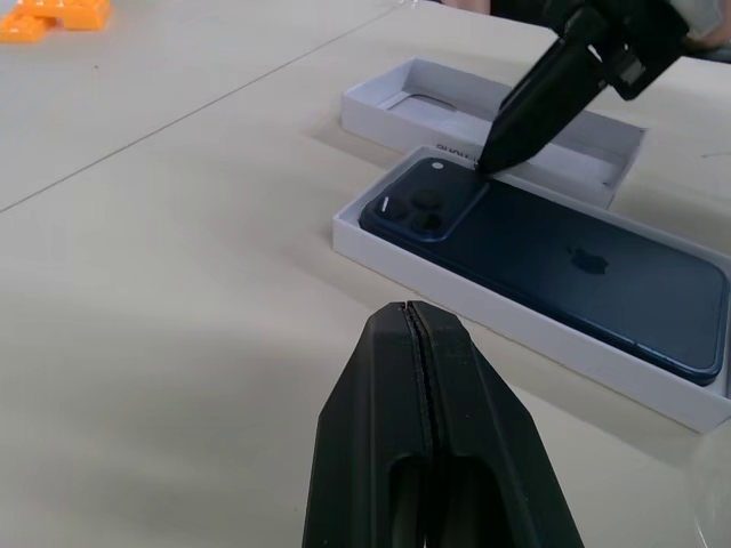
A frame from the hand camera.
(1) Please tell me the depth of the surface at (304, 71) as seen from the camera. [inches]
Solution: 13.4
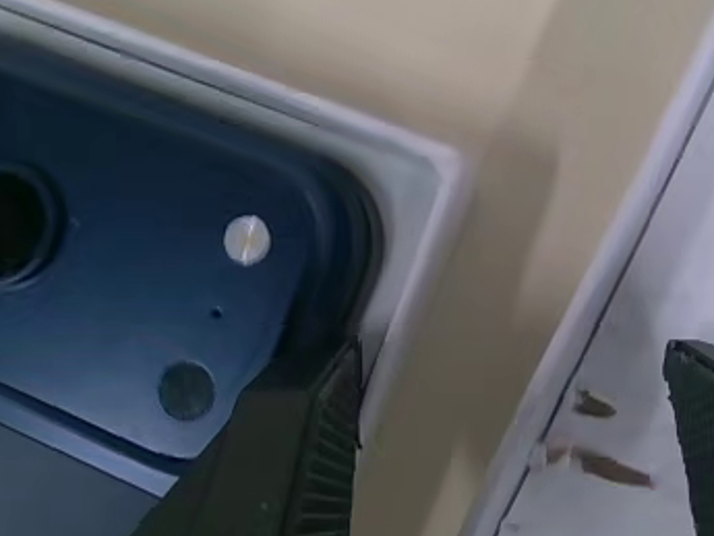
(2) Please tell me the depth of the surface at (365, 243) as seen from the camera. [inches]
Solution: 4.0
